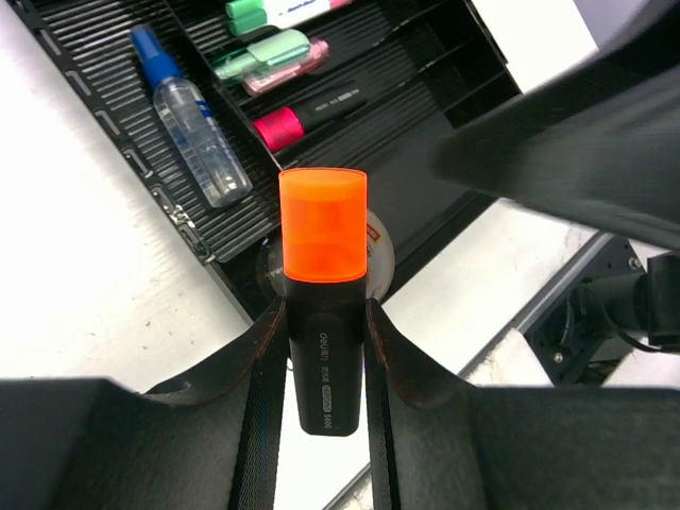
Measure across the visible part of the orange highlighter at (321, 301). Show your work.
Physical size: about 2.5 cm
Endpoints: (286, 301), (364, 301)
Apparent size = 364 - 286 = 78 px
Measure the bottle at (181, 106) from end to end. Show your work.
Physical size: about 13.3 cm
Endpoints: (136, 26), (234, 201)
Apparent size = sqrt((234 - 136)^2 + (201 - 26)^2) = 201 px
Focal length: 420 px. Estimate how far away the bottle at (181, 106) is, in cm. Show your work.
Distance from the camera = focal length * physical size / apparent size = 420 * 13.3 / 201 = 27.8 cm
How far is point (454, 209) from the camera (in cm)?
39.3
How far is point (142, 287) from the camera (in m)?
0.281
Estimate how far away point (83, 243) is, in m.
0.270
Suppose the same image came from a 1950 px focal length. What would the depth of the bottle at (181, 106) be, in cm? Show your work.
Distance from the camera = focal length * physical size / apparent size = 1950 * 13.3 / 201 = 129.0 cm
